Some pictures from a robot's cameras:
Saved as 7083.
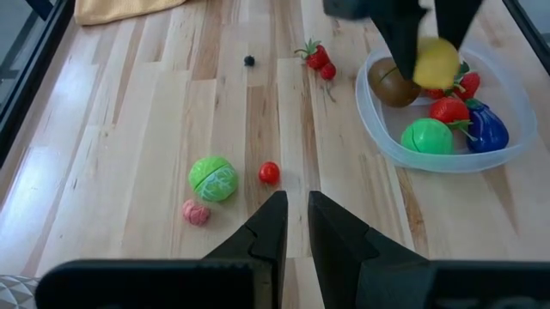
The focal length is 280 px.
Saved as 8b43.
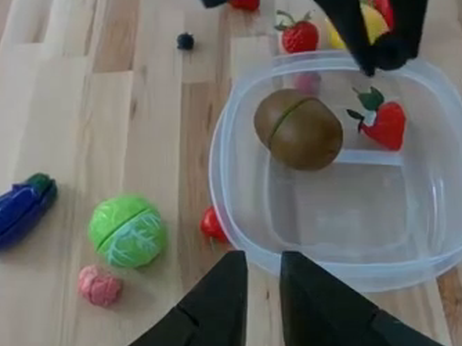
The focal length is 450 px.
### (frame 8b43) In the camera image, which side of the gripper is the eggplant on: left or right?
Left.

